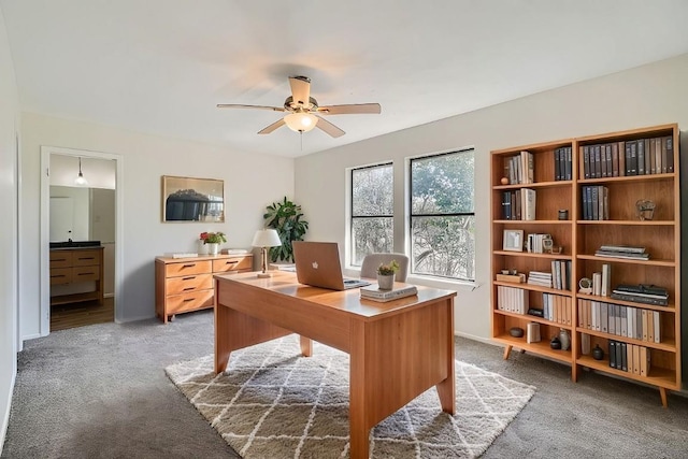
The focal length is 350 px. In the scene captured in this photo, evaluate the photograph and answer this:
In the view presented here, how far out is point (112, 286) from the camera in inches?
223

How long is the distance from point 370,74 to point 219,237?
10.2 ft

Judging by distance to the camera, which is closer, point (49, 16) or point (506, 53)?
point (49, 16)

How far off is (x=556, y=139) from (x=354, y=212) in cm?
266

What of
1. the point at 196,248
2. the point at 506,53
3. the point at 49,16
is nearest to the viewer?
the point at 49,16

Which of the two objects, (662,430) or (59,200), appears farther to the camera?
(59,200)

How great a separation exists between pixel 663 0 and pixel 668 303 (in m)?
1.82

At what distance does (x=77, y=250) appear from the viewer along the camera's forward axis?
492 centimetres

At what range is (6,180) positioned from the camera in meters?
2.15

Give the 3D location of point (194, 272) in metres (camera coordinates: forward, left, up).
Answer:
(4.41, 1.89, -0.54)

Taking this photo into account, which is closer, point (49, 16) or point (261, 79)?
point (49, 16)

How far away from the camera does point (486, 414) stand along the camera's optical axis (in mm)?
2174

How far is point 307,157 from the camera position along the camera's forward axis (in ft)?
18.5

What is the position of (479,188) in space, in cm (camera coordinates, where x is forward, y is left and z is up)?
(351, -136, 41)

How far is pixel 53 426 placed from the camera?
204 cm

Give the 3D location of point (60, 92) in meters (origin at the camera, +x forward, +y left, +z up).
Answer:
(3.08, 2.49, 1.20)

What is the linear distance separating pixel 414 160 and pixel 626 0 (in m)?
2.47

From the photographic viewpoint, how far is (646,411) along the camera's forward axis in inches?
86.9

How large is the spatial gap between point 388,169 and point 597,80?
2.29 meters

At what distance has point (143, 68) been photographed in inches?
101

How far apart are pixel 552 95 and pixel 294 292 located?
8.90 ft

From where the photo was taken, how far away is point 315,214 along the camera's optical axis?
18.0ft

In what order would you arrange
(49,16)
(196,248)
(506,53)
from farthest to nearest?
1. (196,248)
2. (506,53)
3. (49,16)
